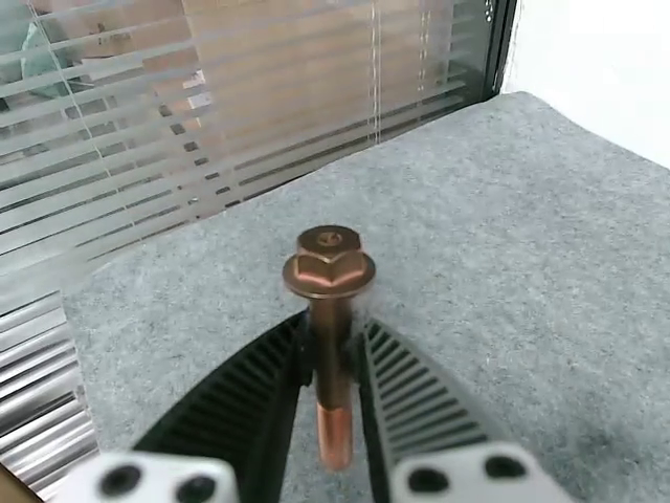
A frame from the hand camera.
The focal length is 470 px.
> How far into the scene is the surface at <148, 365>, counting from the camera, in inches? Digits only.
14.7
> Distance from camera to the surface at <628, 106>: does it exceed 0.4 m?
Yes.
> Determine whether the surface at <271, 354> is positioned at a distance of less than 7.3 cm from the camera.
No.
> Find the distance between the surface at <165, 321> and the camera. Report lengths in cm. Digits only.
40.4
